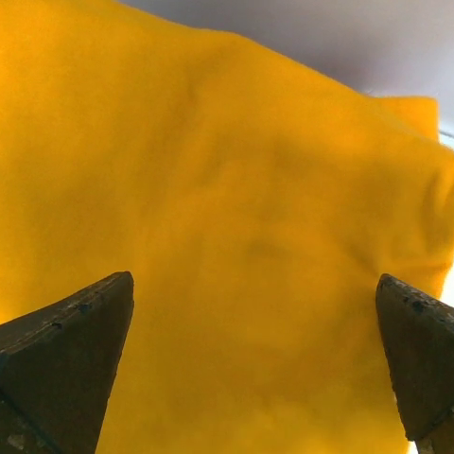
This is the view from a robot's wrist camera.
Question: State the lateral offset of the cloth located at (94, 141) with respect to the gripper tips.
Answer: Left 70 mm.

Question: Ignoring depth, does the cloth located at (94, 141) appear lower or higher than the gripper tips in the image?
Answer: Higher.

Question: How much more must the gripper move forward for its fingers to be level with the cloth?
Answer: 63 mm.

